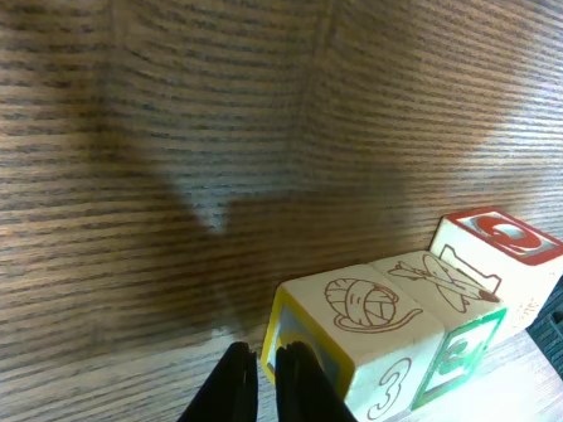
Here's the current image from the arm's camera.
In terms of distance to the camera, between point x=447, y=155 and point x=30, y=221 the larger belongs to point x=447, y=155.
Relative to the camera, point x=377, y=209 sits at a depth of 11cm.
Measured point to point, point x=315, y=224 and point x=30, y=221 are 6cm apart.
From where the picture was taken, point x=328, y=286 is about 10cm away.
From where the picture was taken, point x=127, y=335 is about 8cm away.
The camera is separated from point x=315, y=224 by 10cm.
